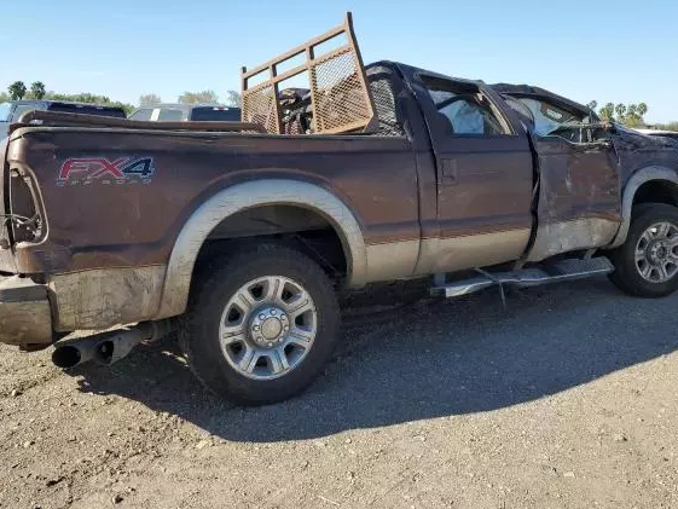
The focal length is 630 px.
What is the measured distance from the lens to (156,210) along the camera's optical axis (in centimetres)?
331

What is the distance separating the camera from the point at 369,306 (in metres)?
5.61

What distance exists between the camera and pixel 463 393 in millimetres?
3893

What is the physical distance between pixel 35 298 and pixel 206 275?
91cm

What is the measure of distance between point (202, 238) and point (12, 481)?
1.50m

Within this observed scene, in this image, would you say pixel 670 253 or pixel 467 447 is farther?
pixel 670 253

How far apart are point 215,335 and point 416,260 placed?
5.08 feet

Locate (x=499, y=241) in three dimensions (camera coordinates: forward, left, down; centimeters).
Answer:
(480, -122, -10)

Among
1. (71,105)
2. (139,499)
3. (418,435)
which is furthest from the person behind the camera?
(71,105)

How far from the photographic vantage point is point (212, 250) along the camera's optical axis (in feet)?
12.6

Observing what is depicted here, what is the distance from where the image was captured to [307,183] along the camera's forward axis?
12.4 ft

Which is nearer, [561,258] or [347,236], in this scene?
[347,236]

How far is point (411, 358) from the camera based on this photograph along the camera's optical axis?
14.7ft

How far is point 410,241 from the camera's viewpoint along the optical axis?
4.26 m

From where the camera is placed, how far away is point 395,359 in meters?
4.44

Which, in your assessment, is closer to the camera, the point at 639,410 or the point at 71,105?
the point at 639,410

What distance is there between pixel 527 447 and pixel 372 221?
165 cm

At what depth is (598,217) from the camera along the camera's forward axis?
17.7 ft

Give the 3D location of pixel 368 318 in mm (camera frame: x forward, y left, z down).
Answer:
(5335, -246, 545)

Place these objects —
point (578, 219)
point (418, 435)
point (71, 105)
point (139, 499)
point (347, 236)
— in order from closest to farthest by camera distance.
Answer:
1. point (139, 499)
2. point (418, 435)
3. point (347, 236)
4. point (578, 219)
5. point (71, 105)

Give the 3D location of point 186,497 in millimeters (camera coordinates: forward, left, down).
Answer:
(2796, 686, 1095)

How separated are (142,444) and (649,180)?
4.99 meters

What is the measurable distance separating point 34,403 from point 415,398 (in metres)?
2.32
